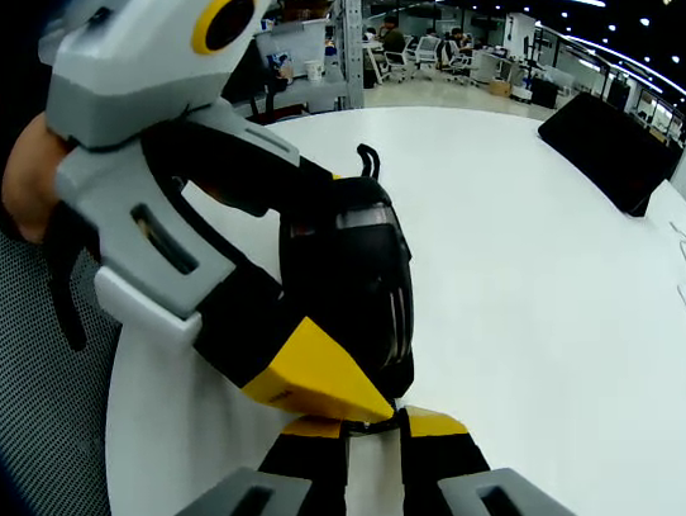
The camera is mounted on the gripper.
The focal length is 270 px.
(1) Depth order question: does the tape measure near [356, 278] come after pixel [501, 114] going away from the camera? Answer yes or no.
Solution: No.
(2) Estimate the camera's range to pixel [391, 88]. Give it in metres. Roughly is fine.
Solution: Roughly 3.25 m from the viewpoint.
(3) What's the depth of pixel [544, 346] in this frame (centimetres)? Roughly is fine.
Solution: Looks like 12 cm.
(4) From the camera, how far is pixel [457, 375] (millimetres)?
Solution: It's 123 mm away.
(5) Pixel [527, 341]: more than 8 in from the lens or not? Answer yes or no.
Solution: No.
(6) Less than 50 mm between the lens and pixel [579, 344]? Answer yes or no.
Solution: No.
